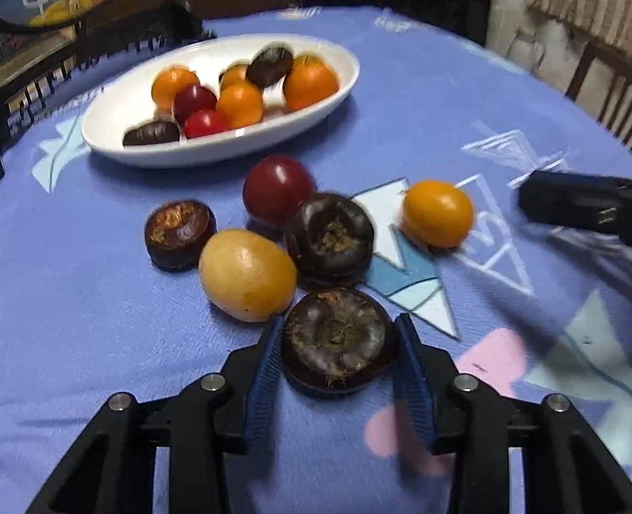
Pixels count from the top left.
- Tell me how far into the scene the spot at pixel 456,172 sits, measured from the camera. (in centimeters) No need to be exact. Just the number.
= 21
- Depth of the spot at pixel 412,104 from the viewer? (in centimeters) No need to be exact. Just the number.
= 27
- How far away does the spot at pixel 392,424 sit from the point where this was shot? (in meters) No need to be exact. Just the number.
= 0.11
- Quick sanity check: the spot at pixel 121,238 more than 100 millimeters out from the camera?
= Yes.
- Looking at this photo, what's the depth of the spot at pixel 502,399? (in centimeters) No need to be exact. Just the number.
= 7
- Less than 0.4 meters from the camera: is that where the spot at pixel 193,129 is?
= Yes.
